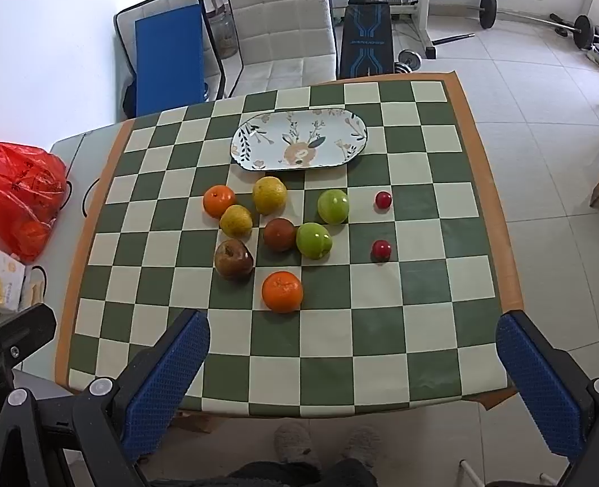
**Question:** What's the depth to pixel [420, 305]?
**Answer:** 50.6 centimetres

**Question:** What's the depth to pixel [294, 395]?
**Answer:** 48.3 centimetres

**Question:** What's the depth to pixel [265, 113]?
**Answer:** 74.2 centimetres

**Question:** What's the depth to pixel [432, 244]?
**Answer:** 54.4 centimetres

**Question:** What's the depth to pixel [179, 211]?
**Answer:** 66.3 centimetres

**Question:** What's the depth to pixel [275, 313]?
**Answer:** 54.4 centimetres

